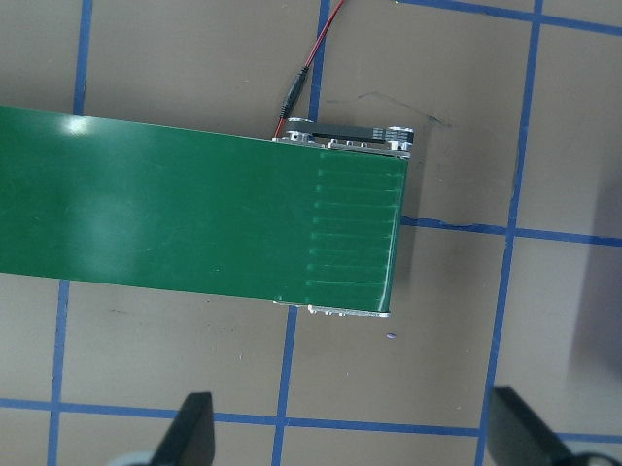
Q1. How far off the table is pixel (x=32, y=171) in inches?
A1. 2.7 in

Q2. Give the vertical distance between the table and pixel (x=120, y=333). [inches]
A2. 0.0 in

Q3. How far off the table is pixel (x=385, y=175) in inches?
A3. 2.8 in

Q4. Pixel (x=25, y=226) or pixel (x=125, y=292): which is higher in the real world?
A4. Pixel (x=25, y=226)

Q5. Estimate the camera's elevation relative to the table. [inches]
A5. 19.3 in

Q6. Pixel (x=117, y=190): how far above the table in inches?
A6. 2.7 in

